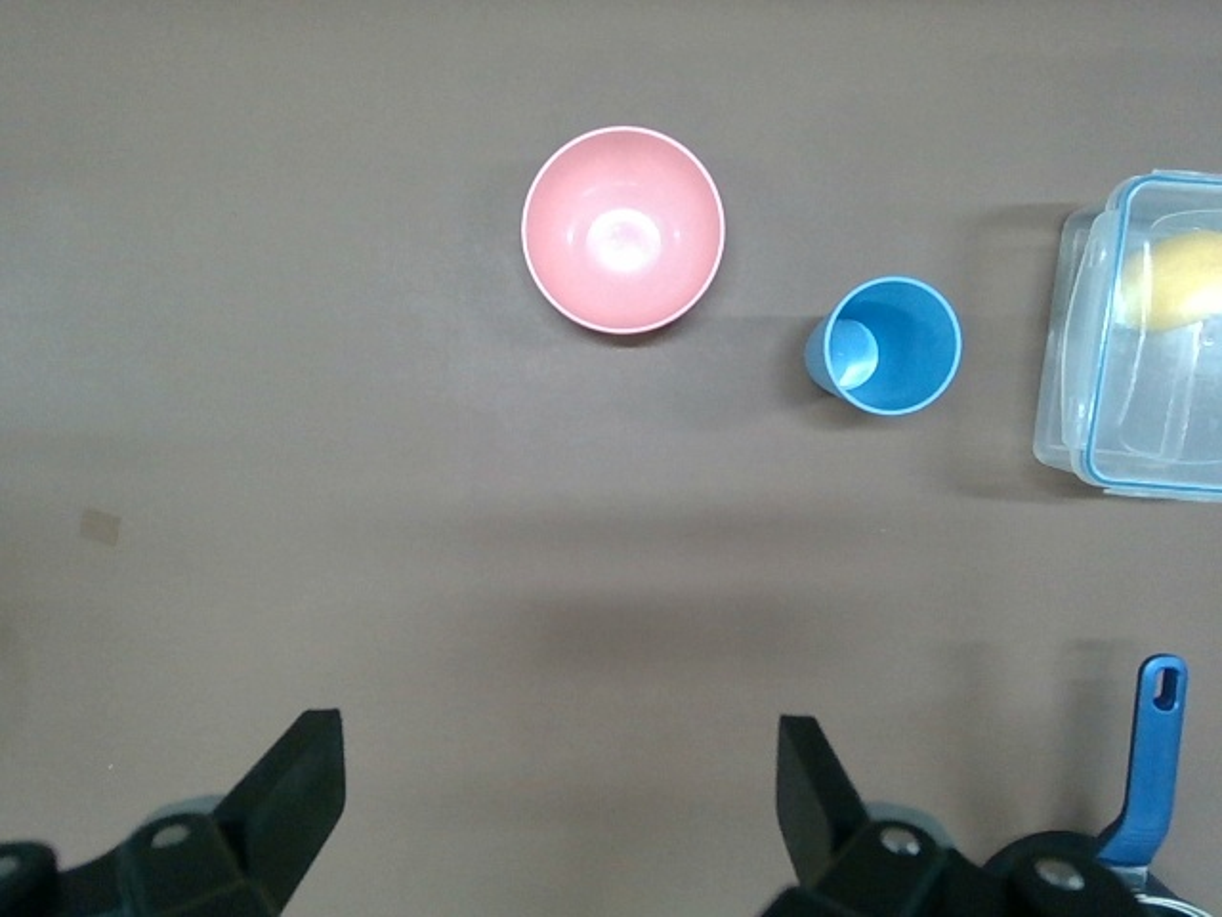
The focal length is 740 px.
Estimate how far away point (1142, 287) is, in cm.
50.0
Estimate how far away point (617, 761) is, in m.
0.58
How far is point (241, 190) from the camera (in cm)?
54.2
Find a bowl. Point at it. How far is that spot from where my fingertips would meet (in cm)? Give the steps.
Where the fingertips would meet: at (567, 730), depth ≈ 16.4 cm
Bowl: at (621, 214), depth ≈ 53.0 cm
Forward = object depth − fingertip depth = 53.0 − 16.4 = 36.6 cm
Right of the fingertips ≈ 1.5 cm
Down from the fingertips ≈ -23.7 cm
Straight-line distance = √(forward² + right² + down²) = √(36.6² + 1.5² + (-23.7)²) = 43.6 cm
